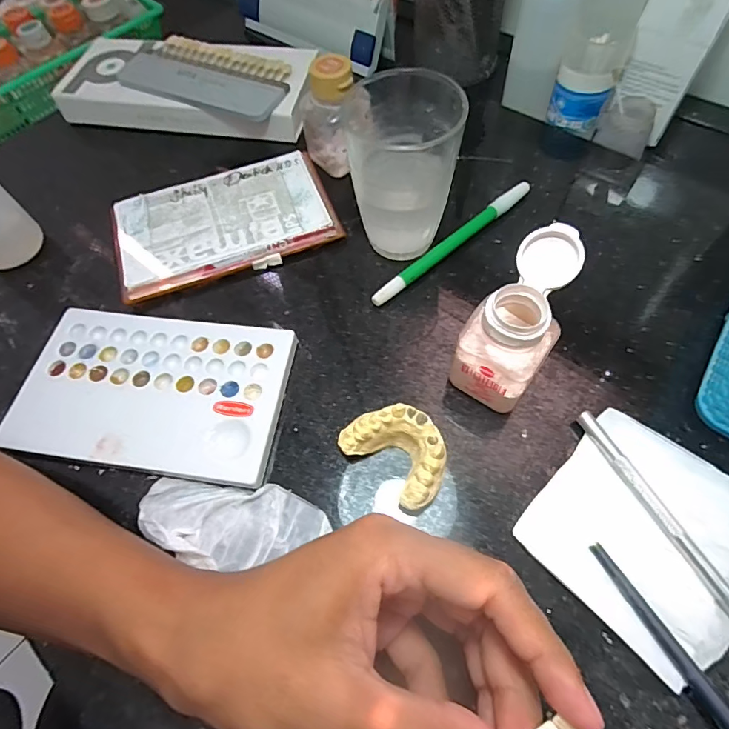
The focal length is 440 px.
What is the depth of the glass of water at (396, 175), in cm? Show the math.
Edge pixels: (423, 67), (378, 255)
True size parallel to the image plane ≈ 11.9 cm
Size in the image = √((423 - 378)² + (255 - 67)²) = 193 px
Depth = focal length × true size / size in the image = 440 × 11.9 / 193 = 27.1 cm
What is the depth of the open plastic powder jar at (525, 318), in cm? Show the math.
Edge pixels: (575, 228), (468, 396)
True size parallel to the image plane ≈ 10.3 cm
Size in the image = √((575 - 468)² + (396 - 228)²) = 199 px
Depth = focal length × true size / size in the image = 440 × 10.3 / 199 = 22.8 cm
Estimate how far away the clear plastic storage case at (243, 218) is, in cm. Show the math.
Edge pixels: (117, 255), (327, 196)
True size parallel to the image plane ≈ 15.7 cm
Size in the image = √((327 - 117)² + (255 - 196)²) = 218 px
Depth = focal length × true size / size in the image = 440 × 15.7 / 218 = 31.7 cm
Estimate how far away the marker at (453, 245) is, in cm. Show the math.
Edge pixels: (372, 303), (529, 184)
True size parallel to the image plane ≈ 13.4 cm
Size in the image = √((529 - 372)² + (303 - 184)²) = 197 px
Depth = focal length × true size / size in the image = 440 × 13.4 / 197 = 29.9 cm
